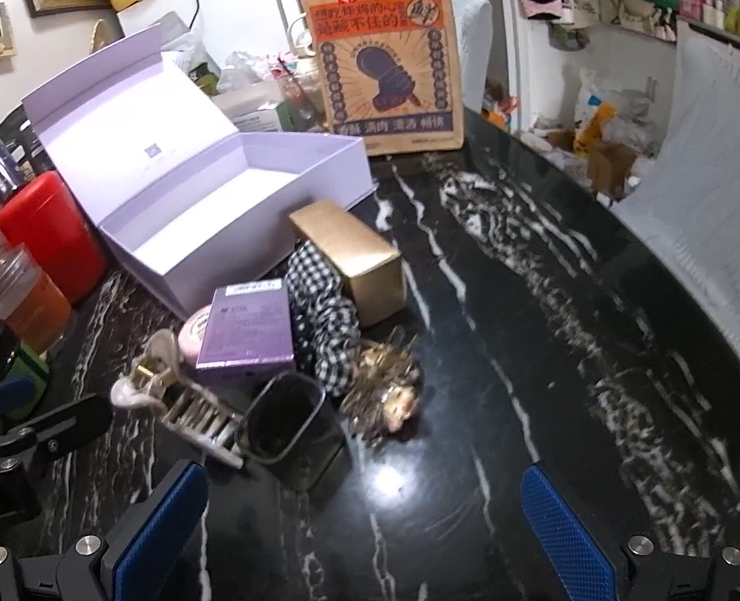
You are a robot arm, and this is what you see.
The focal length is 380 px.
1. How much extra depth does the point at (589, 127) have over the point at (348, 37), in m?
1.310 metres
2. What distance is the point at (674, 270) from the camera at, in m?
0.570 metres
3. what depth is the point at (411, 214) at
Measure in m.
0.336 metres
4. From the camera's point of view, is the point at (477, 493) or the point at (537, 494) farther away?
the point at (477, 493)
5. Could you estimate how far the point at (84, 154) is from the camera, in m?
0.357 metres
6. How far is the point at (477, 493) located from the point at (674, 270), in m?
0.700 metres
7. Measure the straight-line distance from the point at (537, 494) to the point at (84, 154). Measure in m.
0.546 metres
